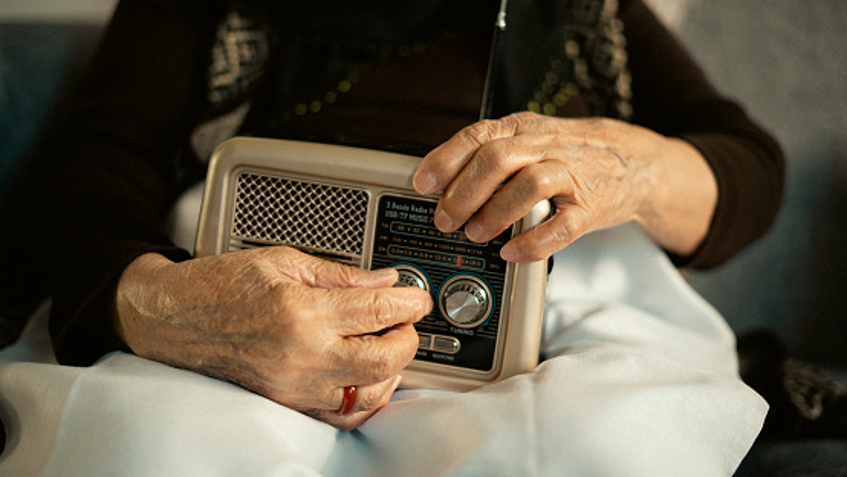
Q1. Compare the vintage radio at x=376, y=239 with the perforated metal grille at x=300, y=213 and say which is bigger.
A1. the vintage radio

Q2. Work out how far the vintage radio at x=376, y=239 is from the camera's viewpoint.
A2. 19.0 in

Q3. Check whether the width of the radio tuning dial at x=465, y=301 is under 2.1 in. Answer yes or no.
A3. yes

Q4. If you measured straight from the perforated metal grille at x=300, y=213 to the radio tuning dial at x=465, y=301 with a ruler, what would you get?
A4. 4.0 in

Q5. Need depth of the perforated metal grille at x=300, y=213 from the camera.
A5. 18.9 in

